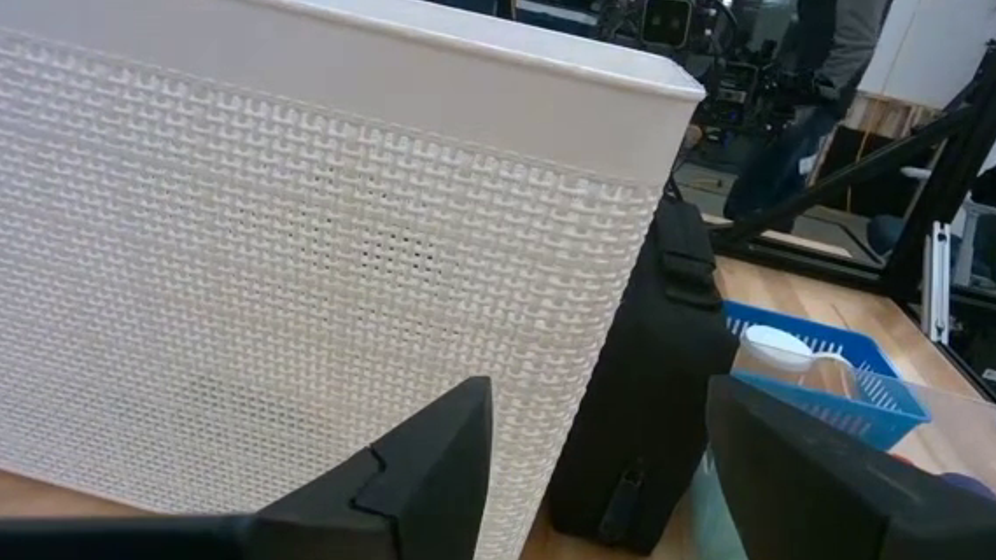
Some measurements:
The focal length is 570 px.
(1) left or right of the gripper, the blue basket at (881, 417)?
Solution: right
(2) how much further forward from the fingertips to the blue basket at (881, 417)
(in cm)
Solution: 20.5 cm
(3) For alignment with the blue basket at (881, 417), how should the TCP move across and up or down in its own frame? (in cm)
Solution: right: 18.8 cm; down: 12.8 cm
